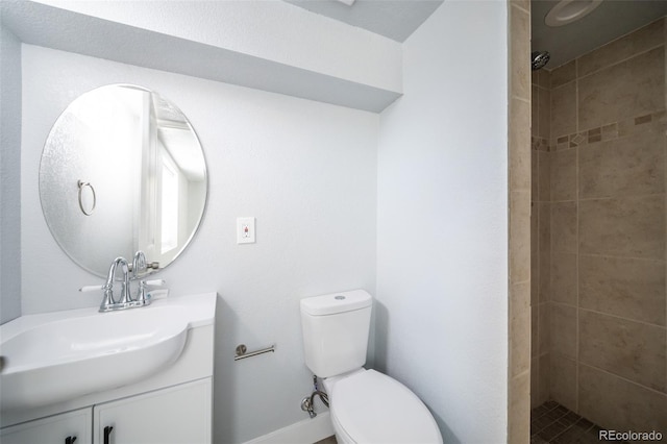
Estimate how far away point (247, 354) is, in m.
1.263
